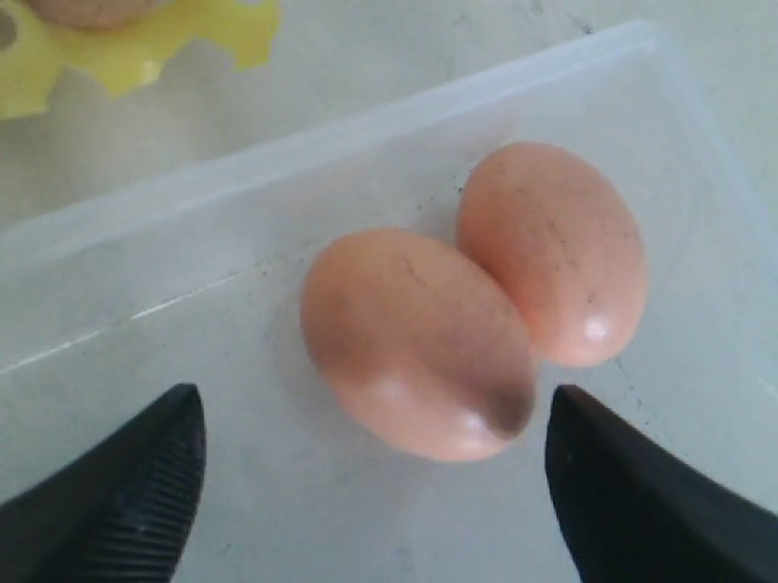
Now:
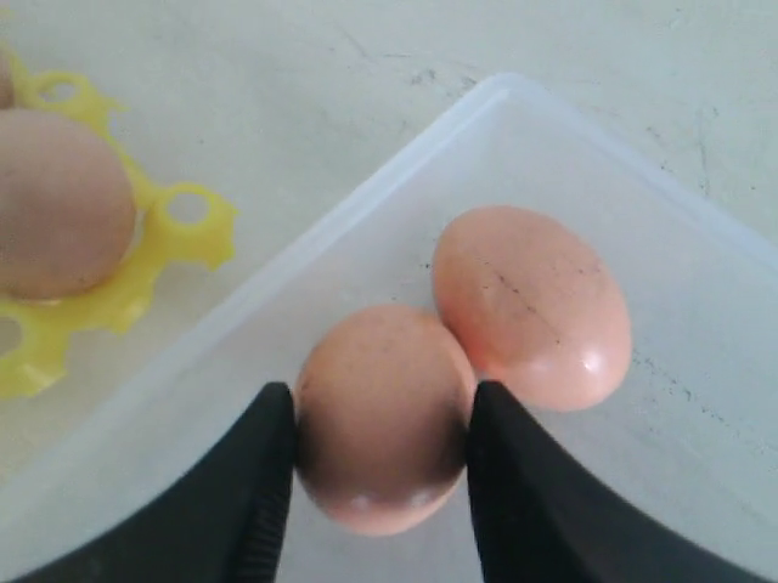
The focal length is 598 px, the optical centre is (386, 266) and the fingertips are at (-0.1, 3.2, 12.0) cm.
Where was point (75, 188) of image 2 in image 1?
out of view
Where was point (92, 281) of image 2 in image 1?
[111, 16]
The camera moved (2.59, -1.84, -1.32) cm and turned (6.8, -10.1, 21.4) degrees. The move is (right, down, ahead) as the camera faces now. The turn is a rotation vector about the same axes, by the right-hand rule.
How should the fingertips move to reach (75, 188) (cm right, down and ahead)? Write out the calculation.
In image 1: out of view, so can't triangulate
Depth by eye ~ 12.6 cm
Right of the camera = (x - centre x) * depth / focal length = (75 - 386) * 12.6 / 598 = -6.6 cm
Down from the camera = (y - centre y) * depth / focal length = (188 - 266) * 12.6 / 598 = -1.6 cm
From the fingertips = (right, down, depth) - fingertips = (-6.6, -1.6, 12.6) - (-0.1, 3.2, 12.0) = (-6.5, -4.8, 0.6) cm
Between the fingers? no
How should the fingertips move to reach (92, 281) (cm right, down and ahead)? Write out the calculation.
In image 1: (111, 16)
Lens distortion: small
Corrected for the turn = (111, 16) rotated by (-6.8, 10.1, -21.4) degrees = (183, 194)
Shift in x = 183 - 92 = 91 px
Pixels from centre = 183 - 386 = -203 px
Depth = (focal length * move right - pixels from centre * move ahead) / shift = (598 * 2.59 - (-203) * (-1.32)) / 91 = (1548.82 - 267.96) / 91 = 1280.86 / 91 = 14.1 cm
Right of the camera = (x - centre x) * depth / focal length = (92 - 386) * 14.1 / 598 = -6.9 cm
Down from the camera = (y - centre y) * depth / focal length = (281 - 266) * 14.1 / 598 = 0.4 cm
From the fingertips = (right, down, depth) - fingertips = (-6.9, 0.4, 14.1) - (-0.1, 3.2, 12.0) = (-6.8, -2.8, 2.1) cm
Between the fingers? no
